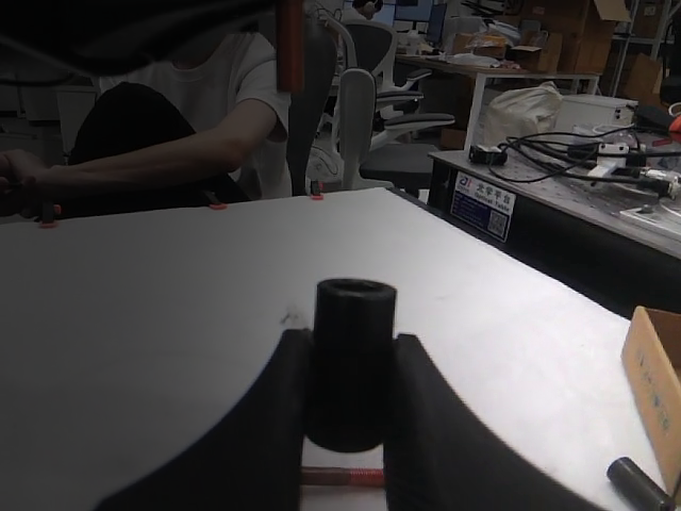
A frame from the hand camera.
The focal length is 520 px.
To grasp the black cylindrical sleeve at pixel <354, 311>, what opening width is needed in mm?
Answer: 16
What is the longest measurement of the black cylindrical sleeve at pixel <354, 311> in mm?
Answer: 35
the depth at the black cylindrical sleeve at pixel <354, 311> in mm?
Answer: 105
